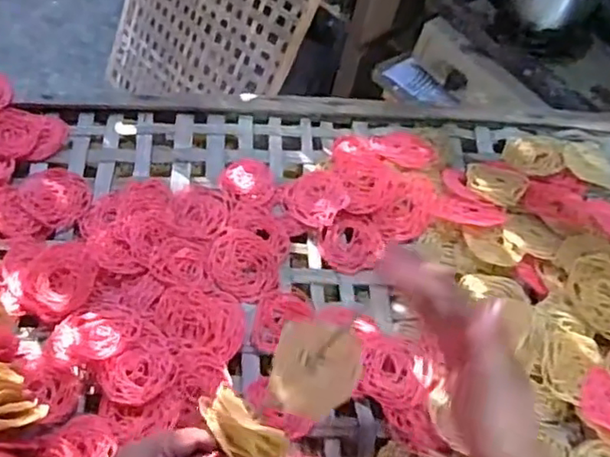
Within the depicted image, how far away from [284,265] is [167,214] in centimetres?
12.8

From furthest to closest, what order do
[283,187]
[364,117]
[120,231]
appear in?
[364,117] > [283,187] > [120,231]

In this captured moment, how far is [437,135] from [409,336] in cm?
27.0

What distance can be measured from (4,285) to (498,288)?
466 mm

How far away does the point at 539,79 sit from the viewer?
134.3cm

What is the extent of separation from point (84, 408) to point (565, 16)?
126.2cm

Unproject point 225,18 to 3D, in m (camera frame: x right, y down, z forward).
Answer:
(-0.214, -0.524, 1.572)

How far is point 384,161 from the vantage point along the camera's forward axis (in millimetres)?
683

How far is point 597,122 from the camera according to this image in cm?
79.0

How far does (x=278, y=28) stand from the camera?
59.20 inches

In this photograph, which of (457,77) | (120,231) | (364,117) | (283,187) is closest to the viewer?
(120,231)

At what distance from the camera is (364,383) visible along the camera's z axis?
21.59 inches

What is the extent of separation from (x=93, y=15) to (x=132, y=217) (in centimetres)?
172.7

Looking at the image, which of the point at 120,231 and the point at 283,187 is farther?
the point at 283,187

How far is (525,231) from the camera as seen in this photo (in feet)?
2.163

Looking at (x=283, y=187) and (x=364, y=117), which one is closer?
(x=283, y=187)

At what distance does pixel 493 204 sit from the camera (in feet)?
2.188

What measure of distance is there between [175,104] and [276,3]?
877 millimetres

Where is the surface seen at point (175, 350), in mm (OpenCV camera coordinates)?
(-116, 107, 515)

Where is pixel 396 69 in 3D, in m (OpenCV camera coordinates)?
(0.187, -0.351, 1.466)

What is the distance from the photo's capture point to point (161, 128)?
685 millimetres

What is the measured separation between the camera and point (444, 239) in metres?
0.658
